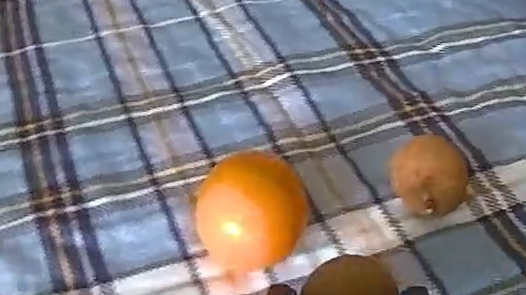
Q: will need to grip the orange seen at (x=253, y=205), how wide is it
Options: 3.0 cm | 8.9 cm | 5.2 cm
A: 3.0 cm
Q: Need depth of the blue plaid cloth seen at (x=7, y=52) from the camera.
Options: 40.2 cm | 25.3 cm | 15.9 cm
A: 25.3 cm
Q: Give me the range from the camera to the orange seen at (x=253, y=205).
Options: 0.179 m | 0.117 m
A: 0.179 m
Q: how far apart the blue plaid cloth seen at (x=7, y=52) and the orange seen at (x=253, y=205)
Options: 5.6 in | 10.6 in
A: 5.6 in
